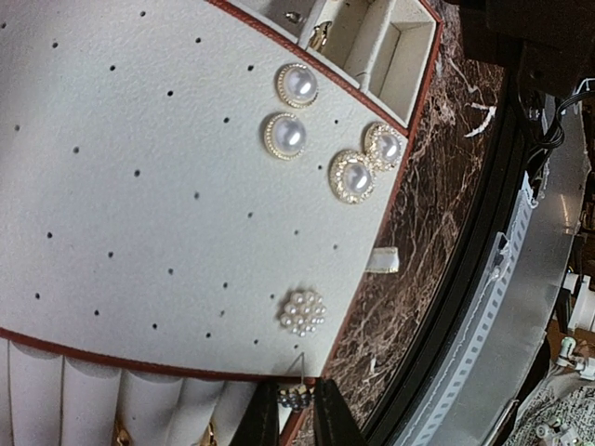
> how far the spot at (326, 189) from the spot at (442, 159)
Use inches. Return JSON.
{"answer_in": 4.0}
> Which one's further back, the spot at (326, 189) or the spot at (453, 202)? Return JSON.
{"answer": "spot at (453, 202)"}
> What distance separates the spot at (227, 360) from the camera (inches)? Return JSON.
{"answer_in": 3.2}
